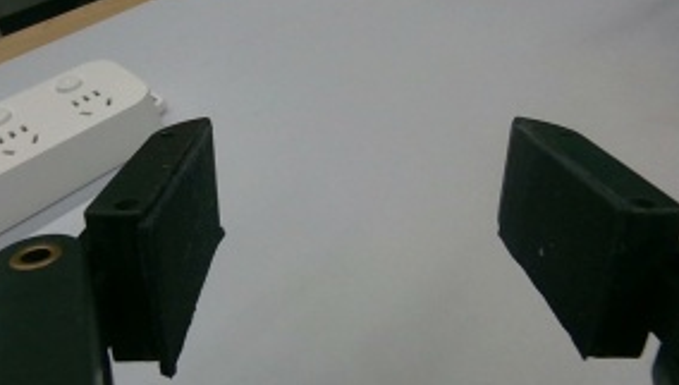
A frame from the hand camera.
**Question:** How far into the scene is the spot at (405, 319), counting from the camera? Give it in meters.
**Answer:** 0.204 meters

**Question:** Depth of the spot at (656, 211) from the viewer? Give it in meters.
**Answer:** 0.076 meters

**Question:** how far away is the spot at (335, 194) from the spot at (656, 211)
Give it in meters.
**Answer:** 0.188 meters

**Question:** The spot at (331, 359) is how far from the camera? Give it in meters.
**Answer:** 0.193 meters

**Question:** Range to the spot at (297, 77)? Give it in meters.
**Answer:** 0.341 meters

